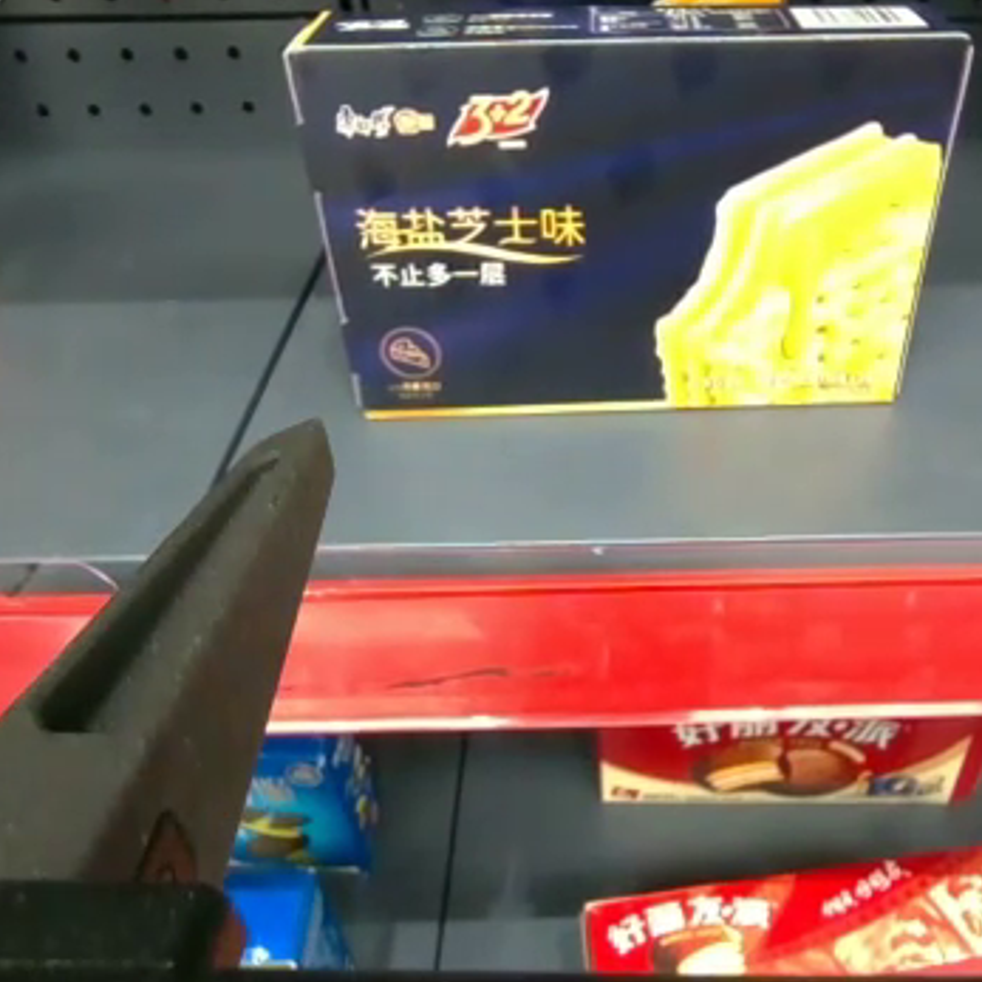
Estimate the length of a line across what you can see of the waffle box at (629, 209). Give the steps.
Physical size ≈ 20.4 cm
Opposite edges: (322, 217), (939, 201)
Size in the image = √((939 - 322)² + (217 - 201)²) = 617 px
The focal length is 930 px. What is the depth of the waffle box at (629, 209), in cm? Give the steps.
Depth = focal length × physical size / size in the image = 930 × 20.4 / 617 = 30.7 cm
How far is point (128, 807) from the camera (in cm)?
7.3
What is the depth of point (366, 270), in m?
0.31
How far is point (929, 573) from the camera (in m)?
0.29
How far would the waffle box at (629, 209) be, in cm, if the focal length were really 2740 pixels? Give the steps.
Depth = focal length × physical size / size in the image = 2740 × 20.4 / 617 = 90.6 cm
